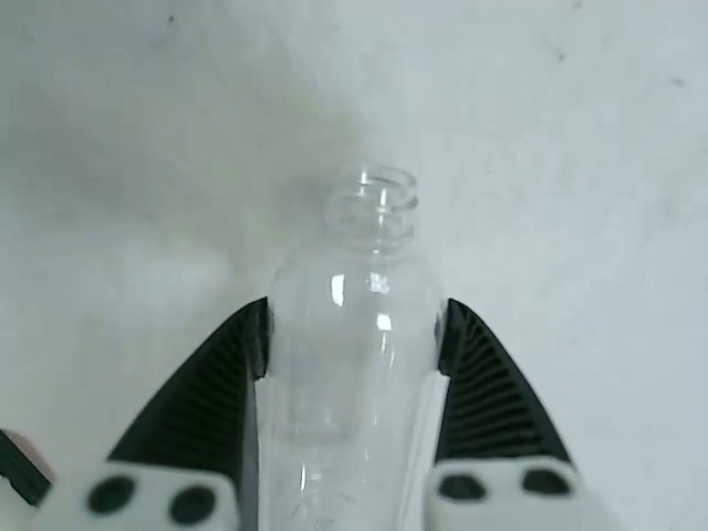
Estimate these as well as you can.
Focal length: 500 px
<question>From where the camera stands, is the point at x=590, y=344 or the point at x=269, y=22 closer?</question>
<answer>the point at x=269, y=22</answer>
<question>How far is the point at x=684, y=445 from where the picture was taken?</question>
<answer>roughly 16.4 centimeters</answer>
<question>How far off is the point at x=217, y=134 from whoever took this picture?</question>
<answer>roughly 13.1 centimeters</answer>
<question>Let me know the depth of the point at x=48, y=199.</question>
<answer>roughly 13.9 centimeters</answer>
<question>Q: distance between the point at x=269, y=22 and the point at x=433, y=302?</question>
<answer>roughly 8.4 centimeters</answer>
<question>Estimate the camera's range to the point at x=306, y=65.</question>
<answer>roughly 12.4 centimeters</answer>
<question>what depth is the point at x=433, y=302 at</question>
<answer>roughly 14.2 centimeters</answer>
